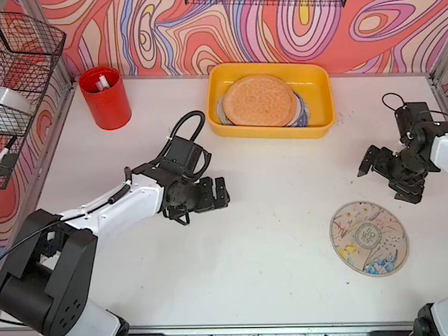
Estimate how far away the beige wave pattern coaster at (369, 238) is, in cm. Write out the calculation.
Edges: (369, 202), (369, 274)
Physical size ≈ 16.9 cm
Size in pixels = 274 − 202 = 72 px
Focal length ≈ 390 px
Depth = focal length × physical size / size in pixels = 390 × 16.9 / 72 = 91.5 cm
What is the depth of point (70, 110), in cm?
115.2
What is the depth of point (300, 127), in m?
1.09
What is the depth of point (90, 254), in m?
0.45
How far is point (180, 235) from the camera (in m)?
0.91
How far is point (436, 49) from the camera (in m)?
1.20
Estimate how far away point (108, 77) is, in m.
1.06
